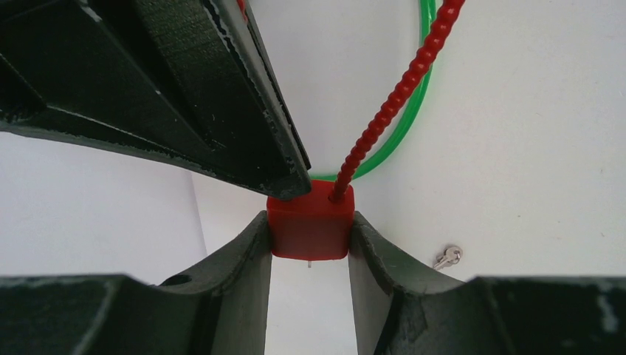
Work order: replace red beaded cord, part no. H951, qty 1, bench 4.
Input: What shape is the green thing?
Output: A thin curved line
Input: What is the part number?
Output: H951
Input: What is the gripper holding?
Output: It is holding a red block-like piece between its two fingers.
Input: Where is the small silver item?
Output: It is on the pale surface, next to the right gripper finger.
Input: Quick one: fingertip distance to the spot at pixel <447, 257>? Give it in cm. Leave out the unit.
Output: 21.7
